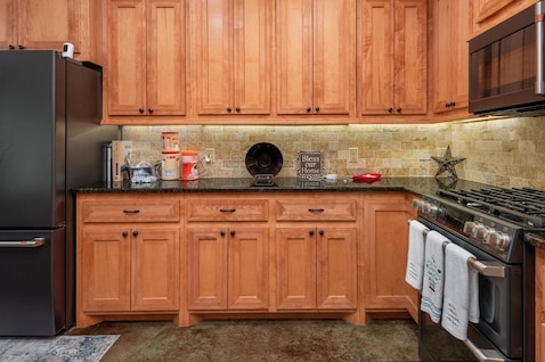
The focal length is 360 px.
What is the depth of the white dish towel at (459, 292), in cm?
146.4
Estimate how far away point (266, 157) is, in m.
2.984
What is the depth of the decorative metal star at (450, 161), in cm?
290.2
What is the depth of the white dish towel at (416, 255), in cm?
185.8
